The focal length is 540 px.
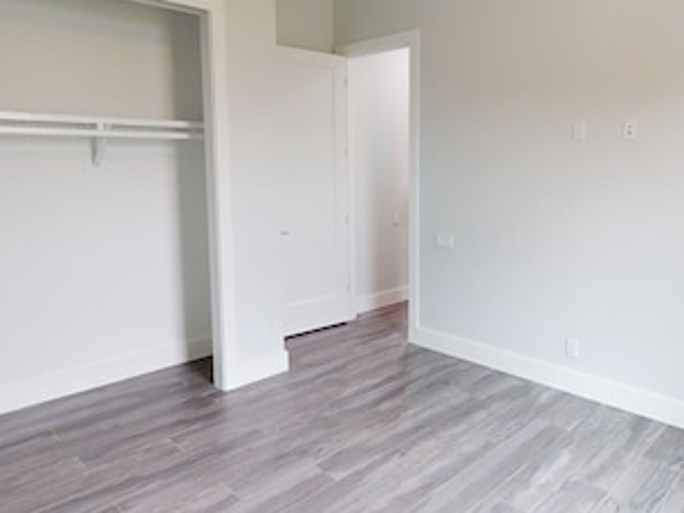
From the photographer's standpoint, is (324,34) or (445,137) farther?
(324,34)

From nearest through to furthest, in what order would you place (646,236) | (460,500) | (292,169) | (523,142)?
(460,500) → (646,236) → (523,142) → (292,169)

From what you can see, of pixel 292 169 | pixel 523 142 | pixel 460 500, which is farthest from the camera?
pixel 292 169

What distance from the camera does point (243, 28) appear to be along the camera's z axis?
10.7 feet

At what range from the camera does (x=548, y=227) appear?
321 centimetres

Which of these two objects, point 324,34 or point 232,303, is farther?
point 324,34

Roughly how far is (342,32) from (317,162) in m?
1.12

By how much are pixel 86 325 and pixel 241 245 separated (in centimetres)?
107

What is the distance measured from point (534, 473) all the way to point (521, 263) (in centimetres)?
136

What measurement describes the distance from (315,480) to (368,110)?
3.30 metres

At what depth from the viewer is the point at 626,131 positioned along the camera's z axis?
2.75 metres

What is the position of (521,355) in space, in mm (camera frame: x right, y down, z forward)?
(1217, 647, 3502)

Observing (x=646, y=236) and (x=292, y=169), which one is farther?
(x=292, y=169)

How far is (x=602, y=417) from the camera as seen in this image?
9.64 ft

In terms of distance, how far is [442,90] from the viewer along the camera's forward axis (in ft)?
12.0

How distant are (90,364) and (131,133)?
146cm

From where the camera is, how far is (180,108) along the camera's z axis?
12.1 feet

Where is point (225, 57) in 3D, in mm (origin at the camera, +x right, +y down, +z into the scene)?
(-670, -1200, 3214)

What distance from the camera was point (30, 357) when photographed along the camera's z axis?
3.40 m

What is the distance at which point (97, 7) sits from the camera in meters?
3.30

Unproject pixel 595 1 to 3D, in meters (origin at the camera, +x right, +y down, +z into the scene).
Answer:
(1.44, -1.45, 2.79)

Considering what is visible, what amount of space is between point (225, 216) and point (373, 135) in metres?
2.06

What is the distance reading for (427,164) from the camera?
12.7 feet
